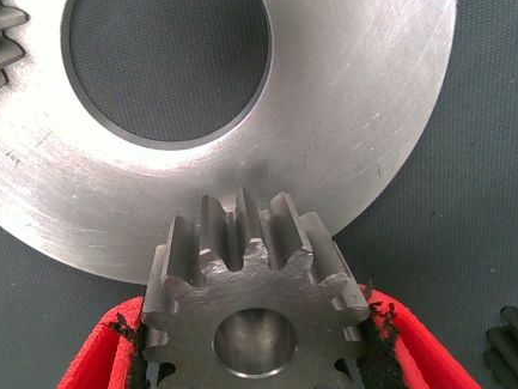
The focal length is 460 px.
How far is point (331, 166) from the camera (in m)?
0.122
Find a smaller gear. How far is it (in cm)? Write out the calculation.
Position in the image: (255, 302)
Opposite edges: (147, 358), (344, 260)
Apparent size = √((344 - 147)² + (358 - 260)²) = 220 px
True size ≈ 3.9 cm
Depth = focal length · true size / apparent size = 460 · 3.9 / 220 = 8.2 cm
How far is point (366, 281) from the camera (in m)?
0.148
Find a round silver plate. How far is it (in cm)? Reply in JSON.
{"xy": [361, 26], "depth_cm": 10.8}
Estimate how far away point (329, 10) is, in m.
0.106
